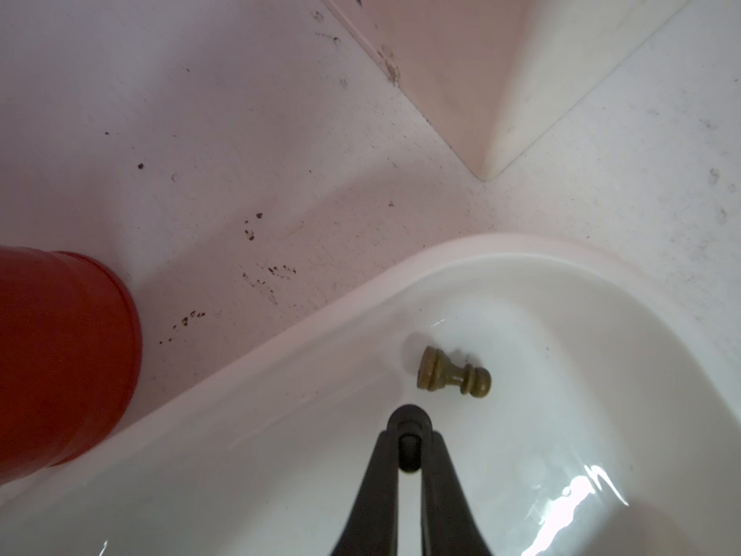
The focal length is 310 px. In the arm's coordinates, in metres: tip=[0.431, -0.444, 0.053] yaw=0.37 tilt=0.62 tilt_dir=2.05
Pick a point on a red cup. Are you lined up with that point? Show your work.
Red cup: at (51, 337)
Going straight down, the gripper lands at: (412, 417)
Offset right in the image ≈ -0.123 m
Offset up in the image ≈ 0.032 m
Image right, in the arm's axes = (cos(yaw), sin(yaw)) = (cos(0.37), sin(0.37)) = (0.932, 0.362)
Image up, in the arm's axes = (-sin(yaw), cos(yaw)) = (-0.362, 0.932)
Move = offset right × image right + offset up × image up = -0.123 × (0.932, 0.362) + 0.032 × (-0.362, 0.932) = (-0.126, -0.015) m
Goal = tip + move = (0.431, -0.444) + (-0.126, -0.015) = (0.305, -0.459) m
Distance to move = √((-0.126)² + (-0.015)²) = 0.127 m
Lined up (within 0.02 m)? 0.127 ≥ 0.02, so no
